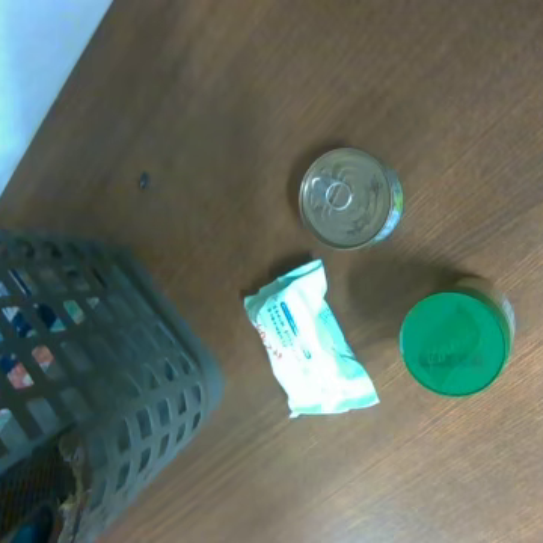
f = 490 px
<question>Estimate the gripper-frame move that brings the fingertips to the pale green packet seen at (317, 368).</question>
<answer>left 2.0 centimetres, then down 15.8 centimetres, then forward 24.5 centimetres</answer>
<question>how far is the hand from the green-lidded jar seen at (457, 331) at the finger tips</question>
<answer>21.4 centimetres</answer>
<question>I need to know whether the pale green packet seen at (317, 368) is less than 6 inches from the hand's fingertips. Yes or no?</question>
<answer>no</answer>
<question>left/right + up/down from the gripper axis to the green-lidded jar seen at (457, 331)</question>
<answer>right 6.9 centimetres, then down 8.6 centimetres</answer>
